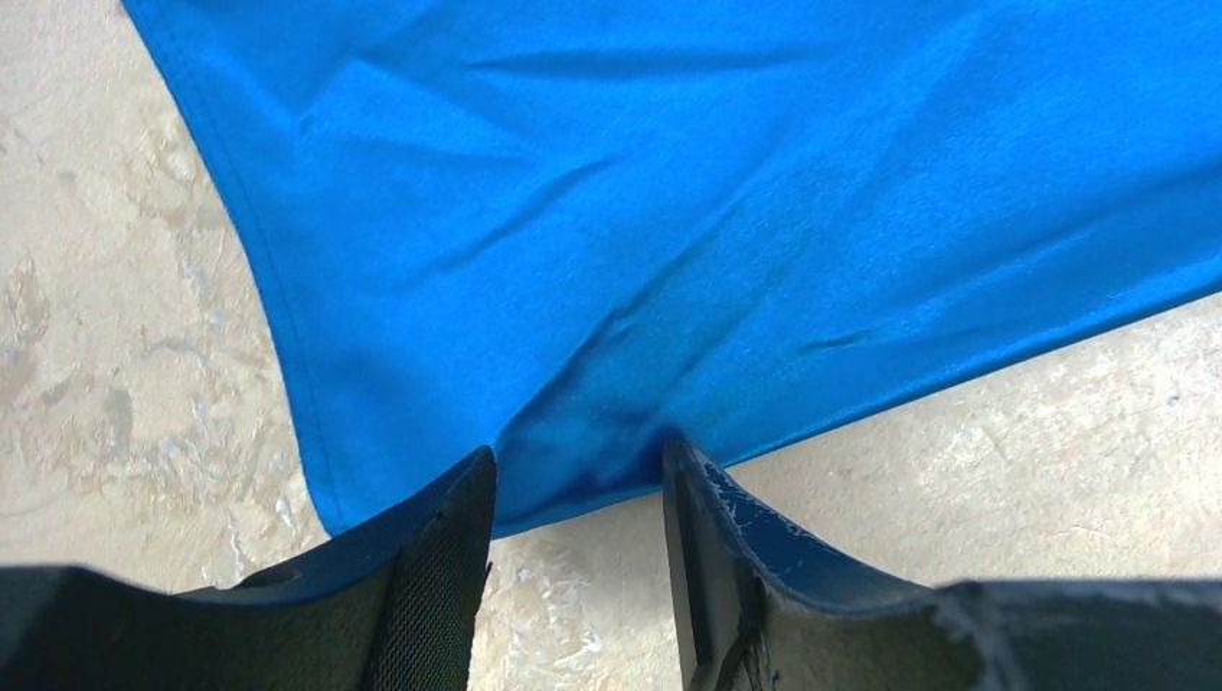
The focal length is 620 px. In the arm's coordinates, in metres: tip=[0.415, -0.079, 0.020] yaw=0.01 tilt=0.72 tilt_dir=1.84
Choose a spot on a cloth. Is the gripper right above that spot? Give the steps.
Cloth: at (630, 222)
Where the gripper would land: (593, 449)
Error right in the image ~ 0.009 m
Error up in the image ~ 0.055 m
Image right, in the arm's axes = (cos(yaw), sin(yaw)) = (cos(0.01), sin(0.01)) = (1.000, 0.010)
Image up, in the arm's axes = (-sin(yaw), cos(yaw)) = (-0.010, 1.000)
Move = error right * image right + error up * image up = 0.009 * (1.000, 0.010) + 0.055 * (-0.010, 1.000) = (0.008, 0.055) m
New position = tip + move = (0.415, -0.079) + (0.008, 0.055) = (0.423, -0.024) m
Length of the move = sqrt(0.008**2 + 0.055**2) = 0.056 m
Lined up (within 0.02 m)? 0.056 >= 0.02, so no
